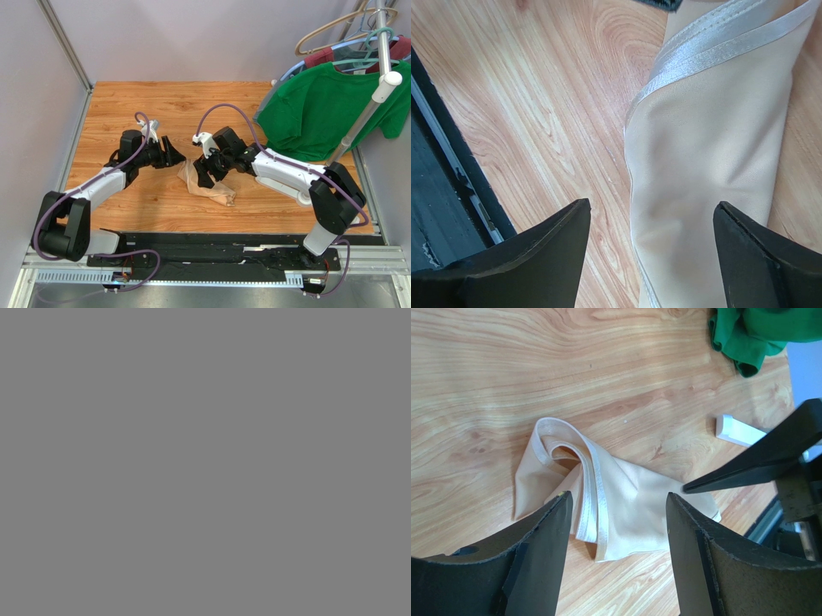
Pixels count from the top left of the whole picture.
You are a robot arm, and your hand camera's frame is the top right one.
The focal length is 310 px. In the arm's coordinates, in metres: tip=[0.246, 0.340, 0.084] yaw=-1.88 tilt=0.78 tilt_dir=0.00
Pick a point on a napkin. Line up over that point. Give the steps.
Napkin: at (701, 165)
Spot straight below the gripper: (677, 184)
Gap right in the picture: about 0.016 m
Gap up in the picture: about 0.013 m
Picture right, in the arm's axes = (cos(yaw), sin(yaw)) = (cos(-1.88), sin(-1.88)) = (-0.304, -0.953)
Picture up, in the arm's axes = (-sin(yaw), cos(yaw)) = (0.953, -0.304)
Move = gap right * picture right + gap up * picture up = 0.016 * (-0.304, -0.953) + 0.013 * (0.953, -0.304) = (0.008, -0.019) m
Target = tip + move = (0.246, 0.340) + (0.008, -0.019) = (0.254, 0.321) m
Distance to move = sqrt(0.008^2 + (-0.019)^2) = 0.021 m
Lined up before moving (within 0.02 m)? 0.021 >= 0.02, so no
